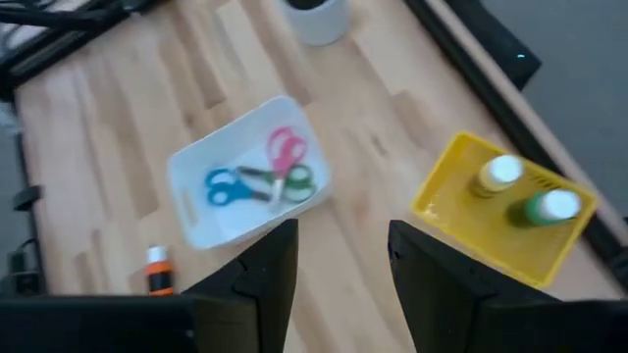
How far are the pincers' tips from the green bottle at (549, 208) (centimeters)? No need to be exact. Digits only. 28
How far is the yellow bottle at (499, 175) in front of your fingers, counting only the direction they point (centimeters)? No need to be exact. Digits only. 19
How far sideways must you move the gripper to be aligned with the yellow bottle at (499, 175) (centimeters)? No need to be exact. Digits only. Count right as positive. 17
